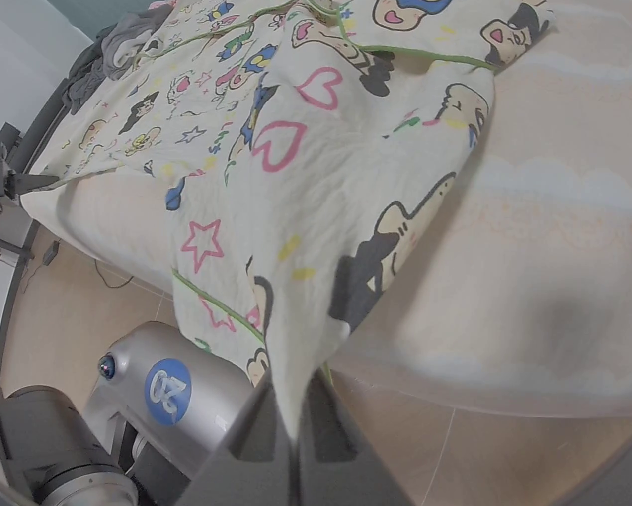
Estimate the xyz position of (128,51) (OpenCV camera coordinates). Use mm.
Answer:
(-448, -485, 411)

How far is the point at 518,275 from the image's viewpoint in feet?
0.265

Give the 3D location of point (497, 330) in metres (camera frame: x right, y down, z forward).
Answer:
(0.066, 0.029, 0.083)

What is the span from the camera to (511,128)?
9.0 cm

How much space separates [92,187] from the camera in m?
0.232

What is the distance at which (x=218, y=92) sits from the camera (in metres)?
0.177

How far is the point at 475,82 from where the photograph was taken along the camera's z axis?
0.094m

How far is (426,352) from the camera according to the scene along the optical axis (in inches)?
3.65

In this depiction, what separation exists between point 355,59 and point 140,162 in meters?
0.186

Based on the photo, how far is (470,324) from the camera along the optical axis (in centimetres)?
8.7

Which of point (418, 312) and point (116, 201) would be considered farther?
point (116, 201)

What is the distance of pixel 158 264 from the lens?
16.0 cm

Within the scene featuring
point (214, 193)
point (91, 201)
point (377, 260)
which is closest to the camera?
point (377, 260)

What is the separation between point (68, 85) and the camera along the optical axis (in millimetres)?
520

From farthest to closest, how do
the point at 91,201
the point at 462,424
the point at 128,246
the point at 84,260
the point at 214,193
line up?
the point at 84,260 → the point at 462,424 → the point at 91,201 → the point at 128,246 → the point at 214,193

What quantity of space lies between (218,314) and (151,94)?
30.3cm

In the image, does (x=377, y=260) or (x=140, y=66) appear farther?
(x=140, y=66)

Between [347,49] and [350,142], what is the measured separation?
63 millimetres

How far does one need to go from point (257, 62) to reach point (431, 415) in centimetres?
58.1

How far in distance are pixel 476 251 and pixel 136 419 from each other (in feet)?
1.606

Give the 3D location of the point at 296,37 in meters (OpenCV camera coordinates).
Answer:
(-0.008, -0.114, 0.109)

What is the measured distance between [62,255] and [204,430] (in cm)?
167.7

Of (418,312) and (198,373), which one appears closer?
(418,312)
